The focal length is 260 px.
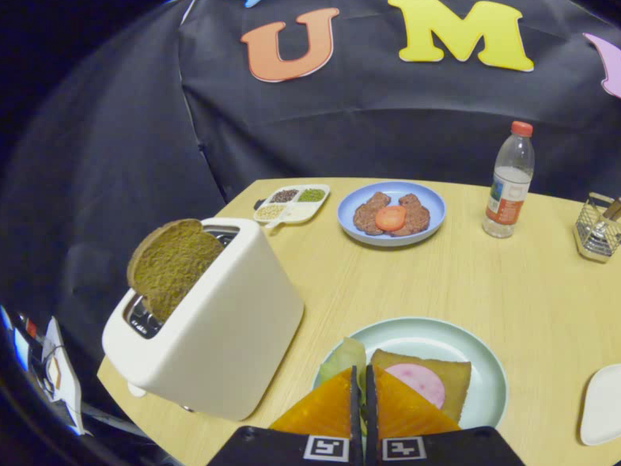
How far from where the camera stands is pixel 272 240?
525mm

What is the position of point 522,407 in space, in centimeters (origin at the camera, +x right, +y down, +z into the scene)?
(21.3, 21.3, 13.1)

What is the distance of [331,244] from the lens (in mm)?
469

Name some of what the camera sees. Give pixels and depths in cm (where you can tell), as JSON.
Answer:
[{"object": "small white tray", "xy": [614, 403]}, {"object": "pale green plate", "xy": [489, 365], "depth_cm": 18.0}, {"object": "white toaster", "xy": [211, 326], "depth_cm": 19.1}, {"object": "wire holder", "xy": [599, 229]}, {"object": "round pink slice", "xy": [420, 383], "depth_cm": 18.6}, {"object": "leafy greens", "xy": [343, 358]}]

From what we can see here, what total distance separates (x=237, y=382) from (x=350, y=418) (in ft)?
0.613

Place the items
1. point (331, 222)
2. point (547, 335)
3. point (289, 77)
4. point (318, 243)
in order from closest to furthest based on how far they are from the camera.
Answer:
point (547, 335), point (318, 243), point (331, 222), point (289, 77)

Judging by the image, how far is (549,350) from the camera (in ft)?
0.563

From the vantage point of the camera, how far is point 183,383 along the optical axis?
0.504 feet

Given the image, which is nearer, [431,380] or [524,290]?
[431,380]

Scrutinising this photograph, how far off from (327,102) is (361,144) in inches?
7.20

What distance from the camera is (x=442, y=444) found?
0.041 m

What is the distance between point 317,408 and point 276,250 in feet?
1.369

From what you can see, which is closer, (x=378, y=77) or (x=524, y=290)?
(x=524, y=290)

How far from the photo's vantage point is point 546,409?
110mm

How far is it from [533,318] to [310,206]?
19.25 inches

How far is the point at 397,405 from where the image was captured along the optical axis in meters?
0.077

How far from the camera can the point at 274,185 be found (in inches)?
29.78

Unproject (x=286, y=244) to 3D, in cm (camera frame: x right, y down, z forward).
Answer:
(-4.7, 2.6, 49.8)
